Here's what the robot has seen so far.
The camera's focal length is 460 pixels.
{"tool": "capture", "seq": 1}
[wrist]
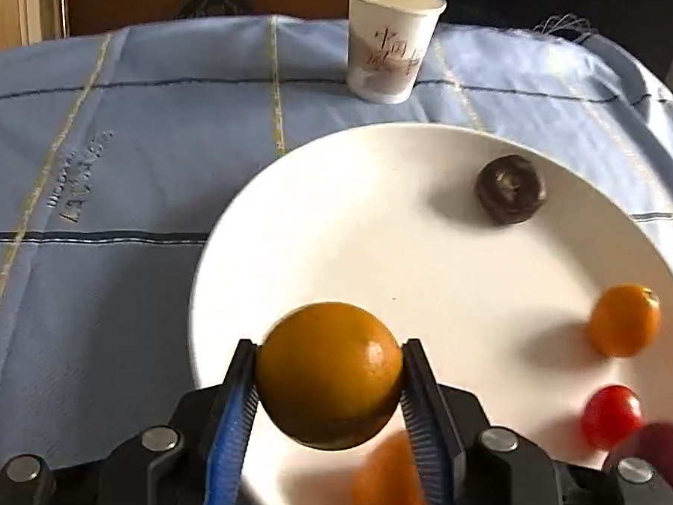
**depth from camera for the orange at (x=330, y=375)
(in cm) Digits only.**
9.9

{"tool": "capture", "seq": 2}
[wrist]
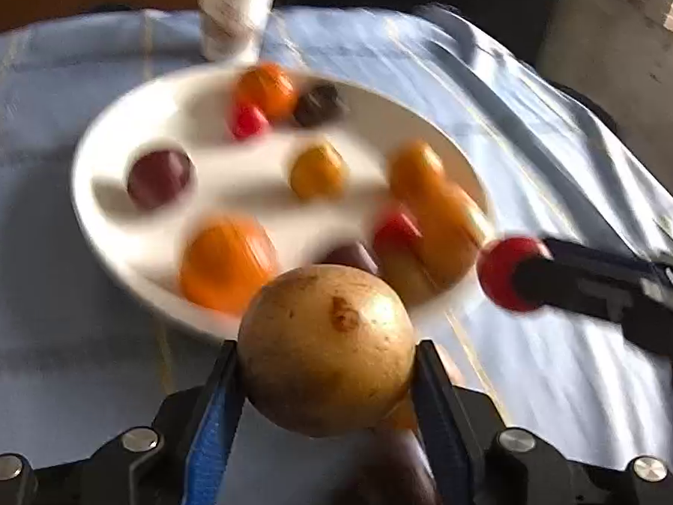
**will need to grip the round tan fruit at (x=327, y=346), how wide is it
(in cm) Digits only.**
4.4

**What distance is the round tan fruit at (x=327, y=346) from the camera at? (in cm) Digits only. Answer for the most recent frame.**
9.9

